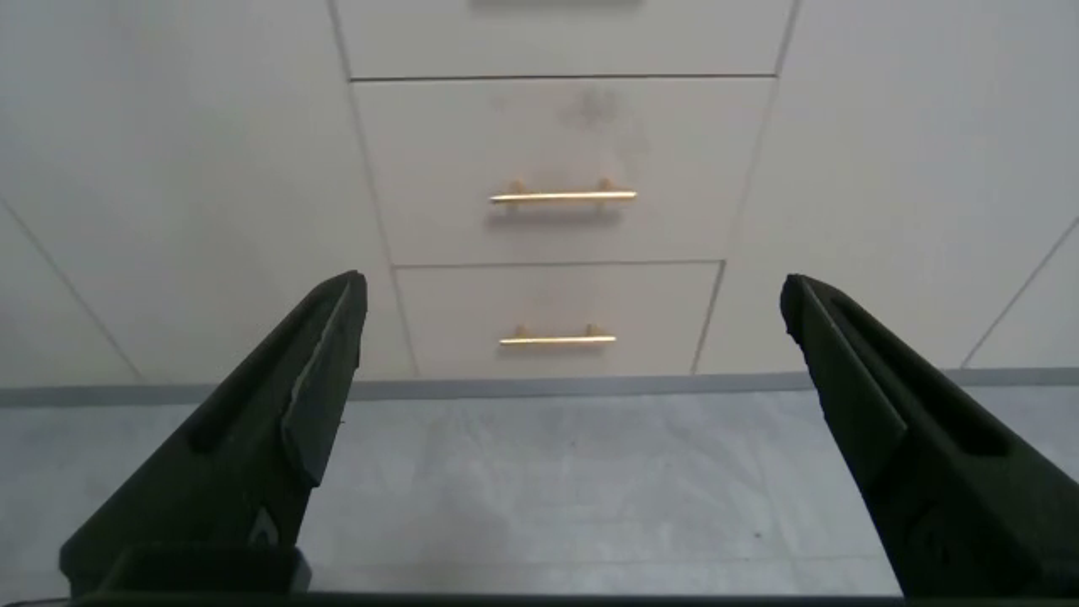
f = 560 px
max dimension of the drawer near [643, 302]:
0.378 m.
